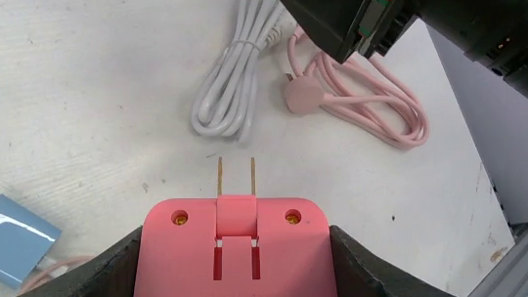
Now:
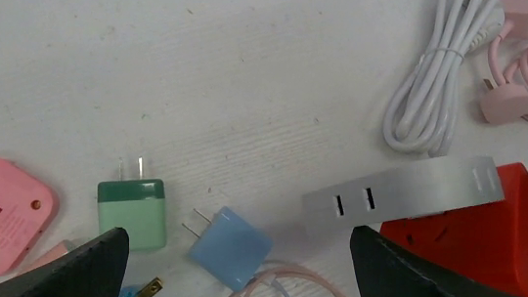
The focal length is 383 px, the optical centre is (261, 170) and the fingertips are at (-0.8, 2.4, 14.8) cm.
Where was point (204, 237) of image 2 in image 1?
out of view
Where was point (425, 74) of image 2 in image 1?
[226, 64]
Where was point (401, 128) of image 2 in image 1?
[203, 115]
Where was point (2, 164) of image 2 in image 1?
out of view
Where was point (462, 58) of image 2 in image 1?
[259, 50]
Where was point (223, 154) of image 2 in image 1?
[6, 142]
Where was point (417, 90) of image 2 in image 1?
[218, 78]
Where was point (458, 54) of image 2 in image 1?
[254, 46]
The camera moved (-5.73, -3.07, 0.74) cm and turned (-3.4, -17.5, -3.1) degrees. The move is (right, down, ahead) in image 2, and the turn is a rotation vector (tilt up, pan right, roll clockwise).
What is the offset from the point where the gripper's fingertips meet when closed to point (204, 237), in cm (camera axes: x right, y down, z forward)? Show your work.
Match in image 1: out of view, so can't triangulate
Depth by eye ≈ 24.5 cm
Right of the camera = (x - centre x) * depth / focal length = (204 - 261) * 24.5 / 383 = -3.6 cm
Down from the camera = (y - centre y) * depth / focal length = (237 - 170) * 24.5 / 383 = 4.3 cm
From the fingertips = (right, down, depth) - fingertips = (-3.6, 4.3, 24.5) - (-0.8, 2.4, 14.8) = (-2.8, 1.9, 9.7) cm
Between the fingers? no
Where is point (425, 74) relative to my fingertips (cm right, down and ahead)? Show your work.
Match in image 1: (226, 64)
Lens distortion: small
Without the rotation = (226, 64) rotated by (3.4, 17.5, 3.1) degrees = (352, 38)
Shift in x = 352 - 425 = -73 px
Pixels from centre = 352 - 261 = 91 px
Depth = (focal length * move right - pixels from centre * move ahead) / shift = (383 * (-5.73) - 91 * 0.74) / (-73) = (-2194.59 - 67.34) / (-73) = -2261.93 / (-73) = 31.0 cm
Right of the camera = (x - centre x) * depth / focal length = (425 - 261) * 31.0 / 383 = 13.3 cm
Down from the camera = (y - centre y) * depth / focal length = (74 - 170) * 31.0 / 383 = -7.8 cm
From the fingertips = (right, down, depth) - fingertips = (13.3, -7.8, 31.0) - (-0.8, 2.4, 14.8) = (14.1, -10.2, 16.2) cm
Between the fingers? no
